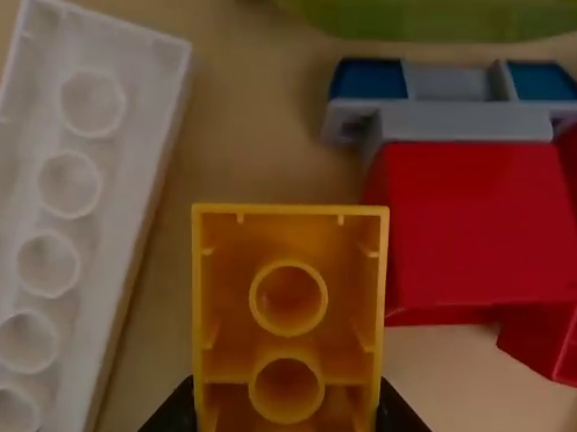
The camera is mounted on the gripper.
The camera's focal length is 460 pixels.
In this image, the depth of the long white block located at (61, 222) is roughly nine centimetres.
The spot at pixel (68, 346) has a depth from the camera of nine centimetres.
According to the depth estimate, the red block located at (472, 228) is eight centimetres from the camera.
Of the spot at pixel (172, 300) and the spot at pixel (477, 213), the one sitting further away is the spot at pixel (172, 300).
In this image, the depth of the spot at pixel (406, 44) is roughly ten centimetres.
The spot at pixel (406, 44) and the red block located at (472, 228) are five centimetres apart.
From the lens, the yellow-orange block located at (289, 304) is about eight centimetres away.
